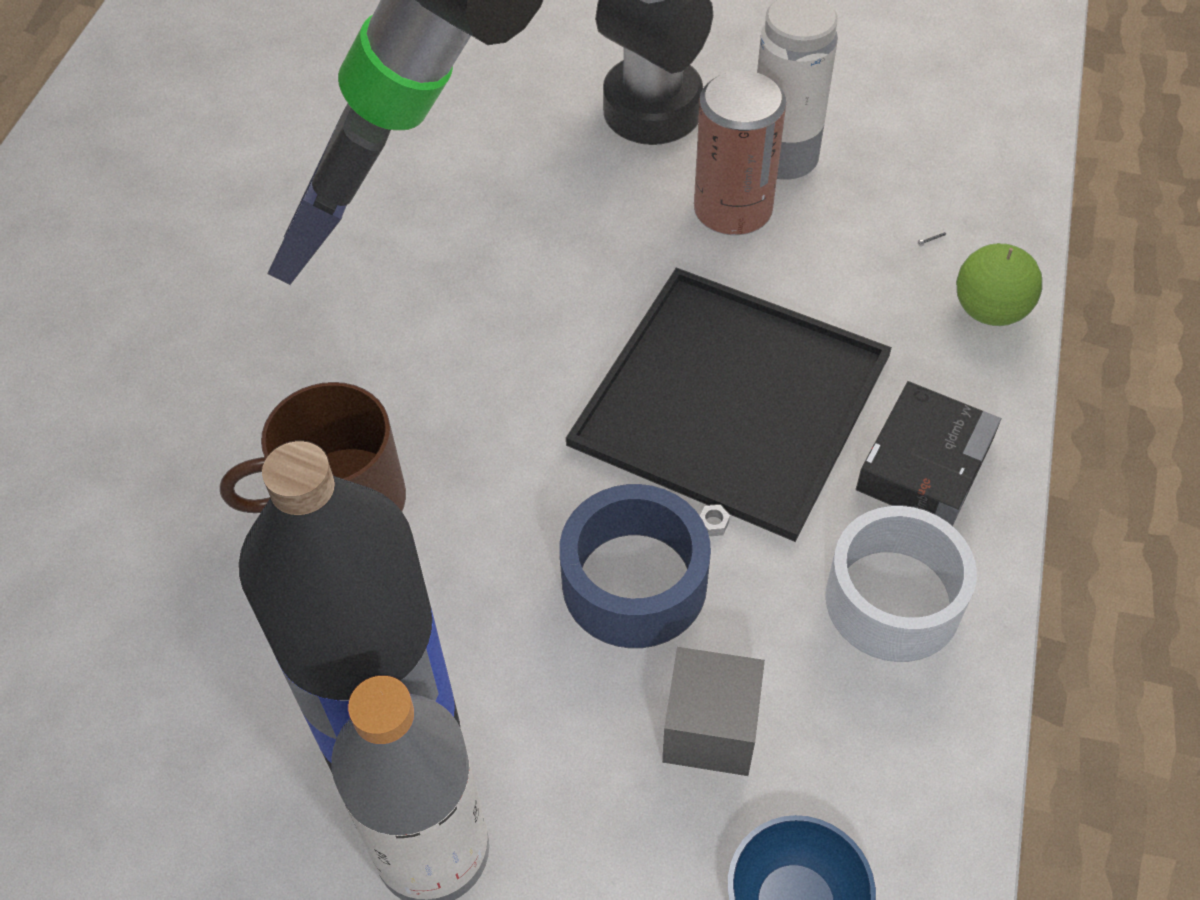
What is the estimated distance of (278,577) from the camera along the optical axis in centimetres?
64.3

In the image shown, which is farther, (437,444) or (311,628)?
(437,444)

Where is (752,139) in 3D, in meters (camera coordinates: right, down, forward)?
(0.116, -0.235, 1.023)

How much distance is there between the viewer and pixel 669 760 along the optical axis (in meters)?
0.852

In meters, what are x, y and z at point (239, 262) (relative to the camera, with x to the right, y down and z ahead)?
(-0.295, -0.154, 1.106)

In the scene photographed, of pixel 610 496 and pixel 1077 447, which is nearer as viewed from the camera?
pixel 610 496

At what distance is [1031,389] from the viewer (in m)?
1.019

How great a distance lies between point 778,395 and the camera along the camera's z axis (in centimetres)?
101.6

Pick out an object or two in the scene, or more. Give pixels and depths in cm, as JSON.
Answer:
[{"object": "tray", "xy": [731, 402], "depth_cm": 101.3}]

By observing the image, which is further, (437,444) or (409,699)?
(437,444)

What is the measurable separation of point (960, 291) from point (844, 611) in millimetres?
297

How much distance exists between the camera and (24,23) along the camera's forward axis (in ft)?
7.399

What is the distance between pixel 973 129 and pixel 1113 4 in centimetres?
126.6

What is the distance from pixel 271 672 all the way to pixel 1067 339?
1.305 meters

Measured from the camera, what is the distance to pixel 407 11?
715 mm

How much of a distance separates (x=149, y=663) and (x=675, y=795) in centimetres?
36.0

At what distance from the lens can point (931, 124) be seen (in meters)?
1.185

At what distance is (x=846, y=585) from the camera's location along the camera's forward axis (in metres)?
0.873
